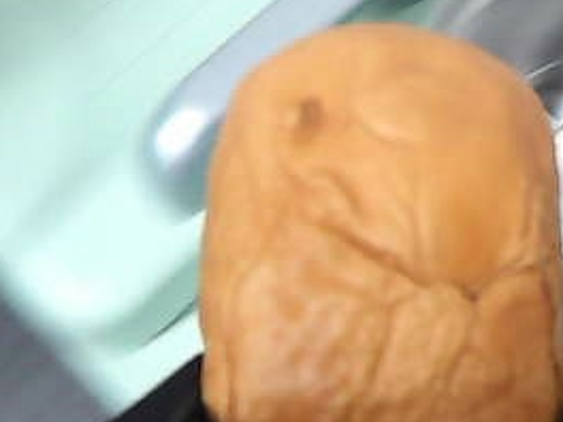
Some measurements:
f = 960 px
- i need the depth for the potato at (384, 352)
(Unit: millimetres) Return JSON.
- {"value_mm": 106}
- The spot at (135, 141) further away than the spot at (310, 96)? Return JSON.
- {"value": true}
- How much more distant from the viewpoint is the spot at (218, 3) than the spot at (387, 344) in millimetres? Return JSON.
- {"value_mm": 258}
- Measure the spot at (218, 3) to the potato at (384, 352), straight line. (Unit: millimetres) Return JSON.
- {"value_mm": 277}
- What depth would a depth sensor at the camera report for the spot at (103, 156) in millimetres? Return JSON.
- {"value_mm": 346}
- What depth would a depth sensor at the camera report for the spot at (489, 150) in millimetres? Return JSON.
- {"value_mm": 112}
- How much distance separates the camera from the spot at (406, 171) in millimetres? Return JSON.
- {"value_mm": 110}
